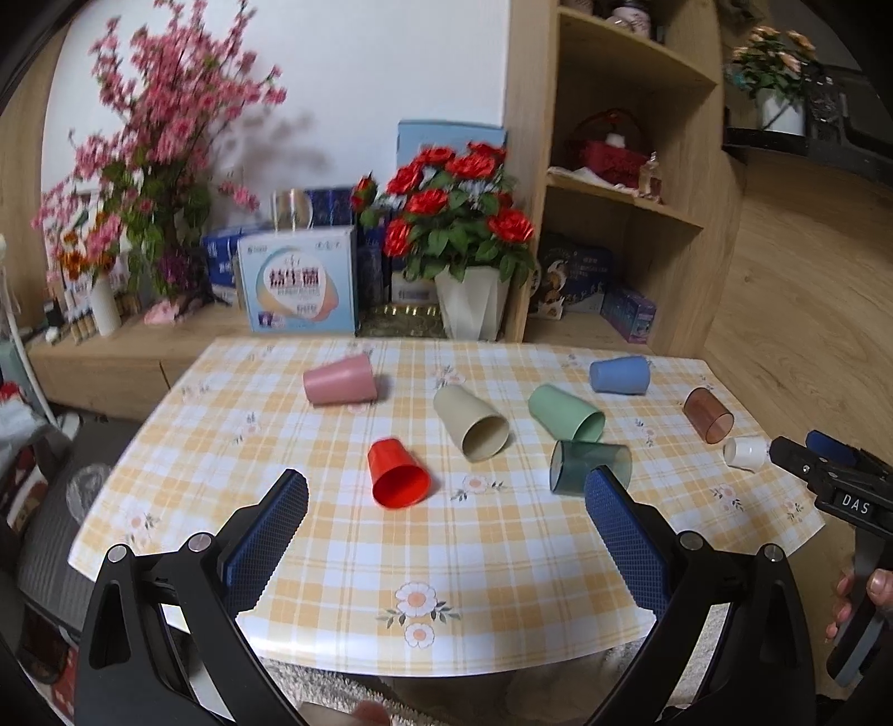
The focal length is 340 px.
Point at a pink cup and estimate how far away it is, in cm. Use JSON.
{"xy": [345, 381], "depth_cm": 48.3}
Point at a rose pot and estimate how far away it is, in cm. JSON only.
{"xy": [473, 306], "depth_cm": 68.2}
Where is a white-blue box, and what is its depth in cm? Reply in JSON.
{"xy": [299, 278], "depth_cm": 69.6}
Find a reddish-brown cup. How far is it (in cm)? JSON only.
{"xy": [711, 419], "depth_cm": 45.0}
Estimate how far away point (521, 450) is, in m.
0.46
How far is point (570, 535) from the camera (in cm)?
34.0
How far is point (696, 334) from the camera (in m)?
0.71
